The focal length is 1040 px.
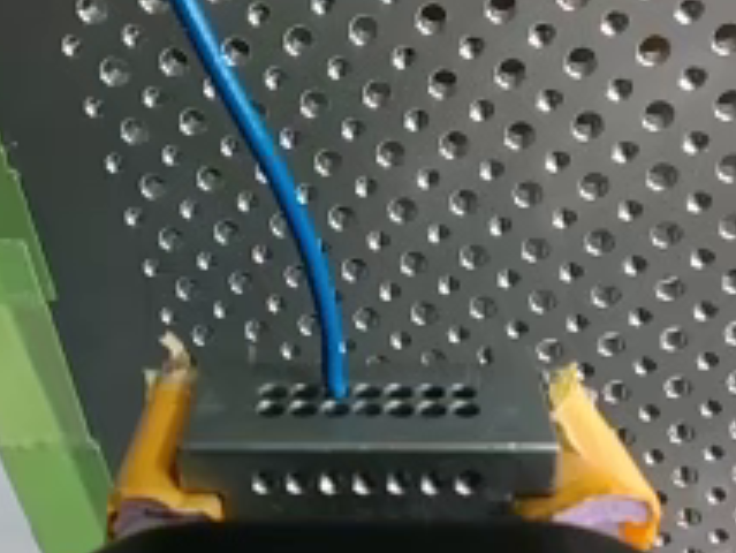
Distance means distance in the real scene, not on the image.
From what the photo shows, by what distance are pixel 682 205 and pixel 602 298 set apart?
43 millimetres

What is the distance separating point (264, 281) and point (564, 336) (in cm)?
10.4

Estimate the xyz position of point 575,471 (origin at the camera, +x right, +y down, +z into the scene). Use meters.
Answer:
(0.023, 0.022, 0.117)

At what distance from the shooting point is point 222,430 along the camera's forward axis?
0.380 ft

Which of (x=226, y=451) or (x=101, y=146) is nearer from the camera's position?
(x=226, y=451)

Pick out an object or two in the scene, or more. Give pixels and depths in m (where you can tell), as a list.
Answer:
- dark connector block (371, 444): 0.113 m
- blue cable (264, 153)

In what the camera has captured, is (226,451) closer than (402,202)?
Yes

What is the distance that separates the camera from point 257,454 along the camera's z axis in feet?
0.371

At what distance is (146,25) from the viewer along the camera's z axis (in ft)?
1.023

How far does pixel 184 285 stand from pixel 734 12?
19.6 centimetres

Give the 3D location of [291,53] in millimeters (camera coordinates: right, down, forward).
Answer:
(-23, -67, 311)

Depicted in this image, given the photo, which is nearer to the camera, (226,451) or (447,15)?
(226,451)

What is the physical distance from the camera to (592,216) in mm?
328

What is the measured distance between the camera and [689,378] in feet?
1.168

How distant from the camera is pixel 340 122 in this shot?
1.054 ft

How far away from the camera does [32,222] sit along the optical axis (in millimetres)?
354

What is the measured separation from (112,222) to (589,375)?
0.172 m

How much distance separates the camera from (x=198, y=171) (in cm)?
33.6
